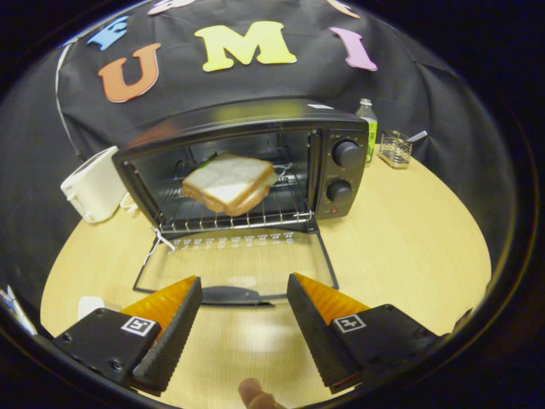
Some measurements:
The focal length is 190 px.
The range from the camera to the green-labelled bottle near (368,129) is 17.8 cm.
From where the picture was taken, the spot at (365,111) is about 33.9 cm away.
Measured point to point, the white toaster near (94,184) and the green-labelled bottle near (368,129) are 53.6 cm apart.
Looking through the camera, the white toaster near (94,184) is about 28.3 cm away.
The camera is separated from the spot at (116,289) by 18.1 cm.
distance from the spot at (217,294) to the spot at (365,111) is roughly 49.3 cm
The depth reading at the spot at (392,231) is 27.5 cm.
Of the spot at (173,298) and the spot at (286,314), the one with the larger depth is the spot at (286,314).
